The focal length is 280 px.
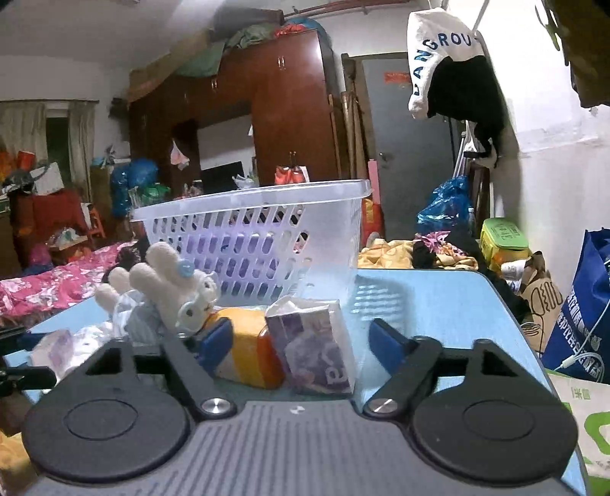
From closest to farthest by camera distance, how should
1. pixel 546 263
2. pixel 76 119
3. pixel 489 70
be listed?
pixel 546 263 → pixel 489 70 → pixel 76 119

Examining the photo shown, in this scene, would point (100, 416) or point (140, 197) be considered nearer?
point (100, 416)

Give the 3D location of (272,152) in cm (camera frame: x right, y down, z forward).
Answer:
(-27.9, -95.5, 254.0)

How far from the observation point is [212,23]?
7.890 ft

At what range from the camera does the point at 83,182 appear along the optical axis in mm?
2789

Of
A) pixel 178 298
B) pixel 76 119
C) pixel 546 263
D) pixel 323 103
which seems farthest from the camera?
pixel 76 119

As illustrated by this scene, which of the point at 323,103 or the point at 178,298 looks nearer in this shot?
the point at 178,298

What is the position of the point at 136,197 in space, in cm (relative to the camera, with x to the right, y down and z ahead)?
(-187.8, -64.9, 280.0)

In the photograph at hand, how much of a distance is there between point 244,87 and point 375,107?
1.29 m

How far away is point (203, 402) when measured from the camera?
0.06 m

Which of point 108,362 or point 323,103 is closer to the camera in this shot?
point 108,362

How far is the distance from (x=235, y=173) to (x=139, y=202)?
3.788ft

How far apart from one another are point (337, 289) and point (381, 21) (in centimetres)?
330.6

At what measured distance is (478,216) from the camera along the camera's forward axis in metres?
1.36

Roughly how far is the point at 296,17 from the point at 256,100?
3.803 ft

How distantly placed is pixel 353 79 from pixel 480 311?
2965 mm

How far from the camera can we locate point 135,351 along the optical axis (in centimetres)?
7.9

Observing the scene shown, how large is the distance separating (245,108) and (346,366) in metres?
3.11

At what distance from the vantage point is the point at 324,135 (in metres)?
2.34

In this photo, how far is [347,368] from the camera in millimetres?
160

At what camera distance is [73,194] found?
2431 millimetres

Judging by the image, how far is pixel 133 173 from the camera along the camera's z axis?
9.067ft

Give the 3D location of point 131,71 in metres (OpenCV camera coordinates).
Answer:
(-2.573, -2.756, 3.058)
